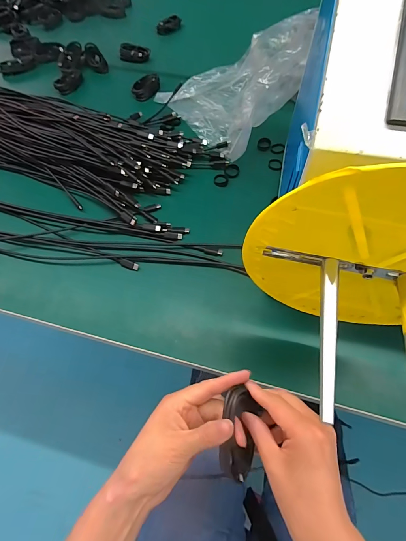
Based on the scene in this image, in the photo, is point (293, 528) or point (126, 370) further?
point (126, 370)

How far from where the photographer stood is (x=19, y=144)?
509mm

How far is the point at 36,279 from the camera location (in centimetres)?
43.7

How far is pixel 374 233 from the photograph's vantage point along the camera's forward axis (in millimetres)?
208

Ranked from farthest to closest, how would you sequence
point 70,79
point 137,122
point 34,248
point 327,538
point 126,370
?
1. point 126,370
2. point 70,79
3. point 137,122
4. point 34,248
5. point 327,538

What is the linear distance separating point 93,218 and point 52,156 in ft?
0.423

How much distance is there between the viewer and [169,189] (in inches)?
19.79

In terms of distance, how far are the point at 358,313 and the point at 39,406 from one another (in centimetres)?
157.7

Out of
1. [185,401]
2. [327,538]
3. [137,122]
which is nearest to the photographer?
[327,538]

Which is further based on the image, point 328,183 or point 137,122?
point 137,122

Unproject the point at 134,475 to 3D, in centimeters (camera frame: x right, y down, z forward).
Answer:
(-5.7, 17.1, 25.1)

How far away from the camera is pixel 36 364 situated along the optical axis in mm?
1384

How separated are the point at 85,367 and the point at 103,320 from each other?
4.120 ft

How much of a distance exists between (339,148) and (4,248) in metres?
0.457

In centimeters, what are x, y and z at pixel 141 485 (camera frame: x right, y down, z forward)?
(-5.1, 17.9, 25.0)

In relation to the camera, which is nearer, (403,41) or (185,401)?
(403,41)

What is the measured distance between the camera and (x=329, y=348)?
8.24 inches

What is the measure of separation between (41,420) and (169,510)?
1330 mm

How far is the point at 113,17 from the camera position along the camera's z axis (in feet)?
2.691

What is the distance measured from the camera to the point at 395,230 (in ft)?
0.659

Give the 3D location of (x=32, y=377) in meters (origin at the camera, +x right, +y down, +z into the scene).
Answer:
(-0.789, 0.494, 1.392)

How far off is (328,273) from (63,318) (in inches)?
13.32

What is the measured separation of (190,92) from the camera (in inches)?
24.15
